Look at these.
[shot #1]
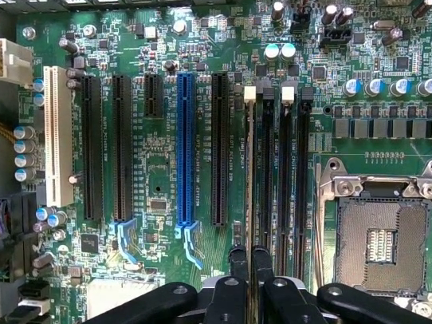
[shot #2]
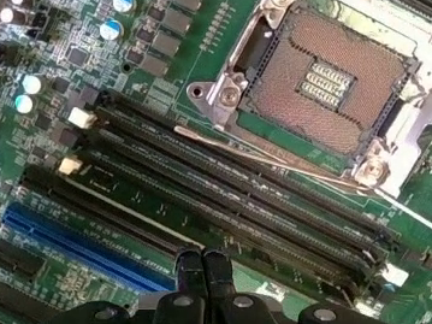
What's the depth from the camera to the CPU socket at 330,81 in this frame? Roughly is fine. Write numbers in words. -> Twenty-one centimetres.
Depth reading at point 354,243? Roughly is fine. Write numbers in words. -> Twenty-two centimetres.
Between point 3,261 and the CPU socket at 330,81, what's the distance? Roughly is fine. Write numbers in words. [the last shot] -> Seventeen centimetres.
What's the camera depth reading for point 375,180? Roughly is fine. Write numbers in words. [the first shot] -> Eighteen centimetres.
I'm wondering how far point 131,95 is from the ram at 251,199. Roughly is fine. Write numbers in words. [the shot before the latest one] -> Ten centimetres.
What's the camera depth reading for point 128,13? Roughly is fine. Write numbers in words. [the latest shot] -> Twenty centimetres.
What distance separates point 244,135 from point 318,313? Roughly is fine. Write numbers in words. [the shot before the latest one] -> Twelve centimetres.
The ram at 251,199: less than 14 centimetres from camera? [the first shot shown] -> No.
